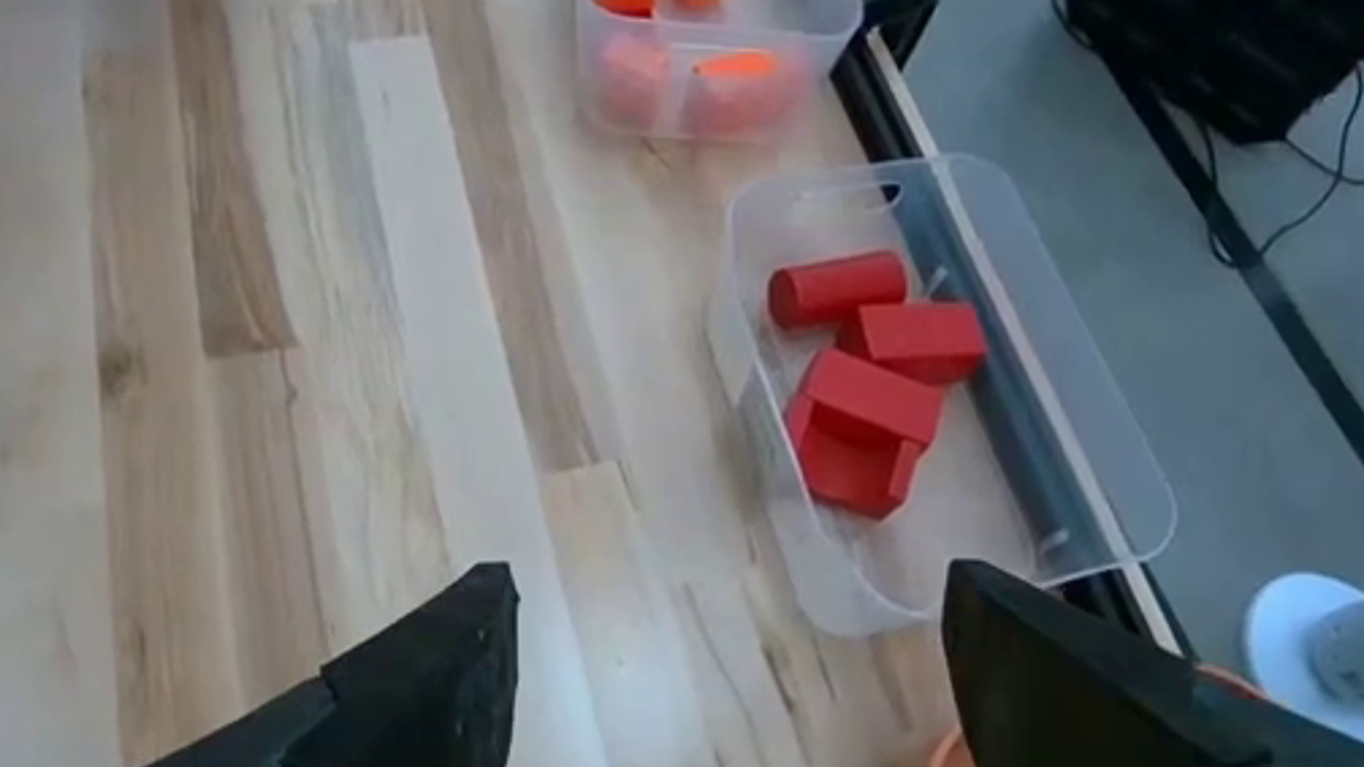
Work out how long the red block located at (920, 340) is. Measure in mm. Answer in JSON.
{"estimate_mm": 71}
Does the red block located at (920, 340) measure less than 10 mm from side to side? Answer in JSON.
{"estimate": false}
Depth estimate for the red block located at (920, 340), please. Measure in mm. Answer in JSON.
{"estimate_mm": 414}
